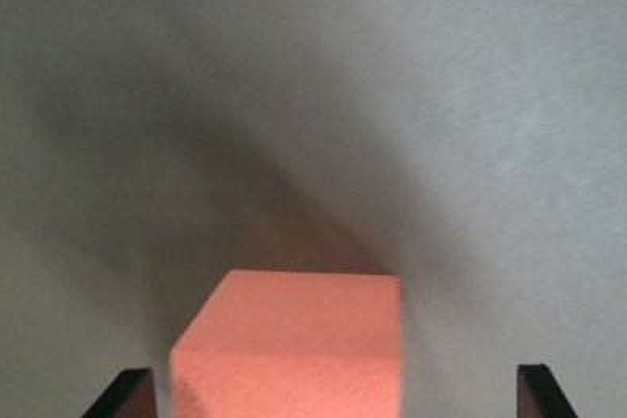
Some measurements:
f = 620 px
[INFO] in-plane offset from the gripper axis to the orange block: left 0.012m; up 0.007m
